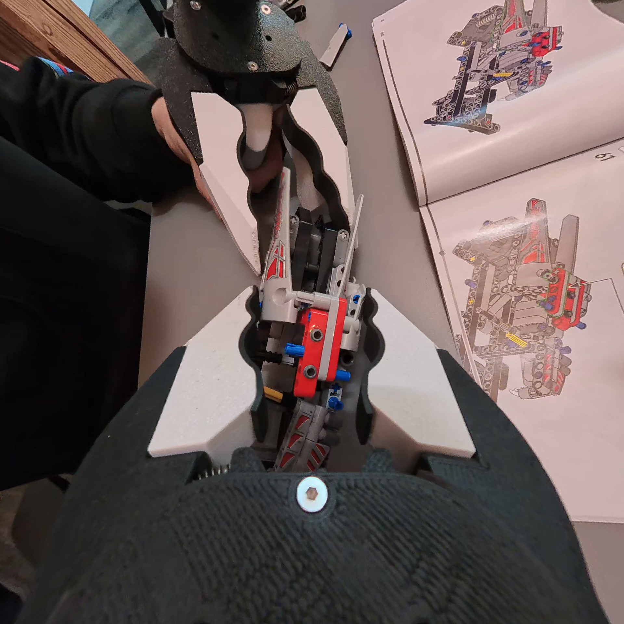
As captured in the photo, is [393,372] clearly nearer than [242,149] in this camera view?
Yes

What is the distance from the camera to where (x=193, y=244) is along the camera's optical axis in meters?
0.281

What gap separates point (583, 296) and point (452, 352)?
0.073 m

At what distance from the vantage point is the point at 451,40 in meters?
0.203

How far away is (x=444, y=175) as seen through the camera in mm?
172

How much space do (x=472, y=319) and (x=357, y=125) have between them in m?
0.187

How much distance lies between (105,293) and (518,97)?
1.227ft

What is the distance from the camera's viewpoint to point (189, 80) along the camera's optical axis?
14.3 centimetres

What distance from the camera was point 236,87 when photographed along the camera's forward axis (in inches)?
5.89

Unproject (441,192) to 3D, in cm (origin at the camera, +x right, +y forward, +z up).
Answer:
(8.8, 17.8, 8.1)

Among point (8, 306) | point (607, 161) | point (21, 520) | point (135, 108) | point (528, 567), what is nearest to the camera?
point (528, 567)

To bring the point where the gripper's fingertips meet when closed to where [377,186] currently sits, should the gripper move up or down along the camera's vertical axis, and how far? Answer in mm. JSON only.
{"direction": "up", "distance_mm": 85}

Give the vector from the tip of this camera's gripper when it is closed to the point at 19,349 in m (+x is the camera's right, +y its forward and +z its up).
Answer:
(-0.236, 0.058, -0.044)

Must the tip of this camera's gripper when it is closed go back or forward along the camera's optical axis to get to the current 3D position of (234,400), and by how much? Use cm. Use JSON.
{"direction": "back", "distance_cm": 8.1}

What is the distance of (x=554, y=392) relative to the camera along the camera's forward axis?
0.469 feet

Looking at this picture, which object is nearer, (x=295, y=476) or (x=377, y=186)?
(x=295, y=476)

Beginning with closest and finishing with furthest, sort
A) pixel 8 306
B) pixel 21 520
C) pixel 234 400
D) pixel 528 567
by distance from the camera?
pixel 528 567 < pixel 234 400 < pixel 8 306 < pixel 21 520

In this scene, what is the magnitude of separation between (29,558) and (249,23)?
2.011 feet

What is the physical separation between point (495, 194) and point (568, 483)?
6.55 inches

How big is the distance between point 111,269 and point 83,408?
0.142 m

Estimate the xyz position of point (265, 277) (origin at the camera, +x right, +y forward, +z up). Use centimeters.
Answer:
(-2.5, 13.8, 1.8)

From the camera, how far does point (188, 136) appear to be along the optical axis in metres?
0.138

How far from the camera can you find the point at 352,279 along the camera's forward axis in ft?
0.617

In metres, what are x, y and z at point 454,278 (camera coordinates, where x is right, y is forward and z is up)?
(0.092, 0.169, 0.022)

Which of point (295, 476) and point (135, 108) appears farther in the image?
point (135, 108)

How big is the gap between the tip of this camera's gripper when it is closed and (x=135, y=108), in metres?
0.245

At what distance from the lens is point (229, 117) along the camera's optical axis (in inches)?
5.75
